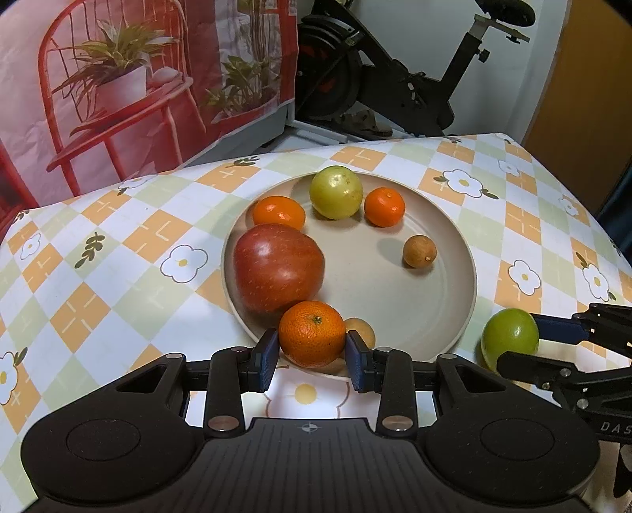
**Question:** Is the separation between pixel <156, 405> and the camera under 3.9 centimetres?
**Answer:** nope

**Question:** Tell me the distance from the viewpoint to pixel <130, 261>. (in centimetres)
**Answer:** Around 23.8 centimetres.

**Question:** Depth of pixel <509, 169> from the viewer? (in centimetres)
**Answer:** Roughly 35.3 centimetres from the viewpoint.

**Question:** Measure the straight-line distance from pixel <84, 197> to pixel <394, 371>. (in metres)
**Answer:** It comes to 0.417 metres.

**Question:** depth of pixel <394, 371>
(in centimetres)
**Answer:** Somewhere near 8.8 centimetres.

